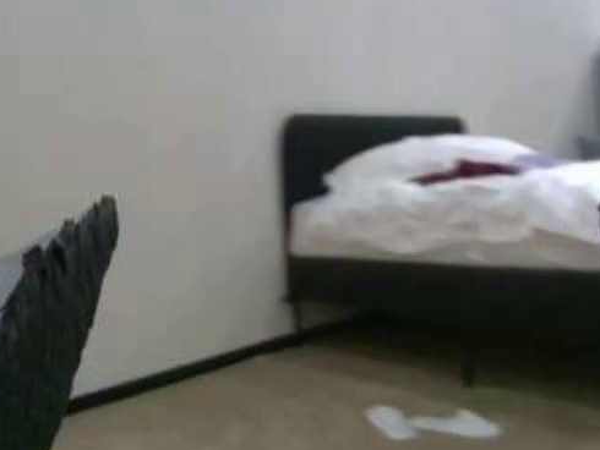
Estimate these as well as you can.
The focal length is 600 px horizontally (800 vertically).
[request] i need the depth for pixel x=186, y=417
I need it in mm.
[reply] The z-distance from the camera to pixel x=186, y=417 is 2114 millimetres.
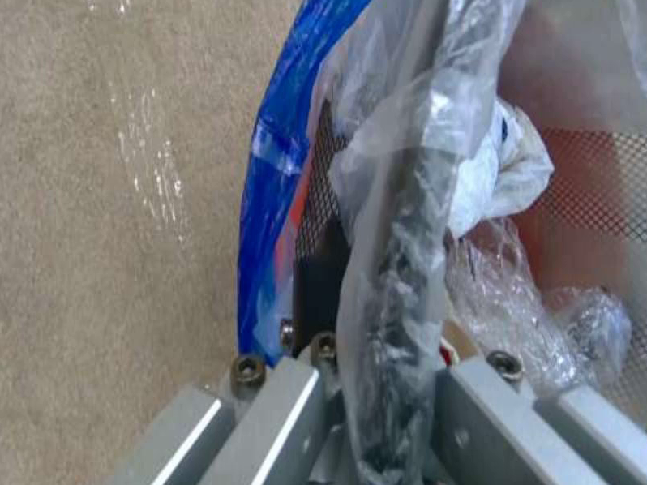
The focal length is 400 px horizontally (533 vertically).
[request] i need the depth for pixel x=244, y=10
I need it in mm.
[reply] The z-distance from the camera to pixel x=244, y=10 is 386 millimetres.
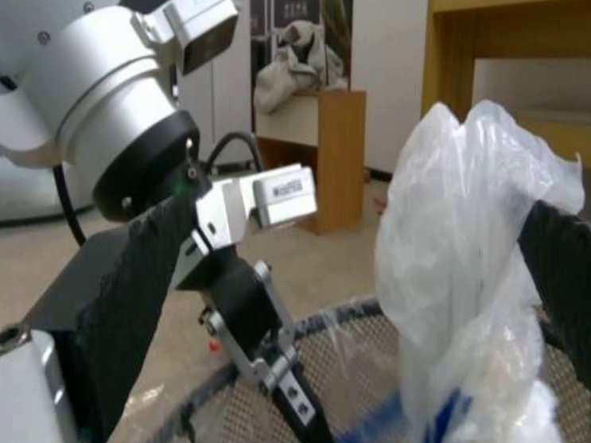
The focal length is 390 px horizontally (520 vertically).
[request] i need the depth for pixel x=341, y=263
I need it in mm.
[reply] The z-distance from the camera to pixel x=341, y=263 is 1406 millimetres.
